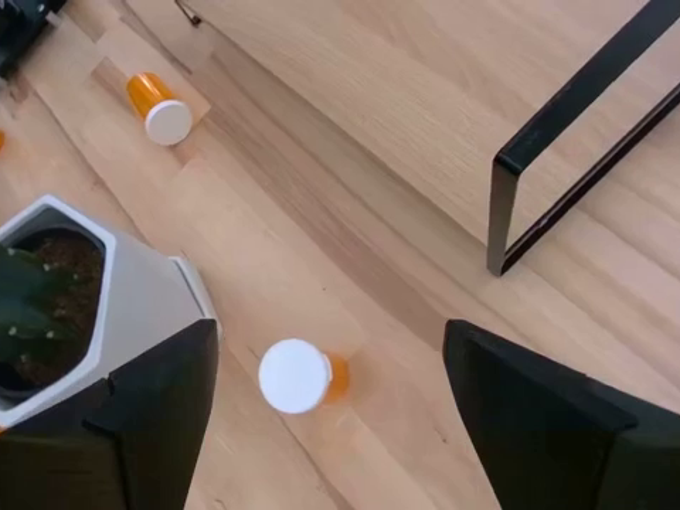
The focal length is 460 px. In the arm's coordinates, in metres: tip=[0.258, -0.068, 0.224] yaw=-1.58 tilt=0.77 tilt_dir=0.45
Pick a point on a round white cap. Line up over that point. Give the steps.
Round white cap: at (169, 119)
Going straight down, the gripper lands at: (442, 381)
Gap right in the picture ≈ -0.221 m
Gap up in the picture ≈ 0.243 m
Picture right, in the arm's axes = (cos(yaw), sin(yaw)) = (cos(-1.58), sin(-1.58)) = (-0.009, -1.000)
Picture up, in the arm's axes = (-sin(yaw), cos(yaw)) = (1.000, -0.009)
Move = gap right × picture right + gap up × picture up = -0.221 × (-0.009, -1.000) + 0.243 × (1.000, -0.009) = (0.245, 0.219) m
Goal = tip + move = (0.258, -0.068) + (0.245, 0.219) = (0.503, 0.151) m
Length of the move = √(0.245² + 0.219²) = 0.329 m
Lined up to begin with (within 0.02 m)? 0.329 ≥ 0.02, so no
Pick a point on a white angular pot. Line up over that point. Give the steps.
White angular pot: at (156, 299)
Going straight down, the gripper lands at: (442, 381)
Gap right in the picture ≈ -0.171 m
Gap up in the picture ≈ 0.053 m
Picture right, in the arm's axes = (cos(yaw), sin(yaw)) = (cos(-1.58), sin(-1.58)) = (-0.009, -1.000)
Picture up, in the arm's axes = (-sin(yaw), cos(yaw)) = (1.000, -0.009)
Move = gap right × picture right + gap up × picture up = -0.171 × (-0.009, -1.000) + 0.053 × (1.000, -0.009) = (0.055, 0.171) m
Goal = tip + move = (0.258, -0.068) + (0.055, 0.171) = (0.313, 0.103) m
Length of the move = √(0.055² + 0.171²) = 0.180 m
Lined up to begin with (within 0.02 m)? 0.180 ≥ 0.02, so no
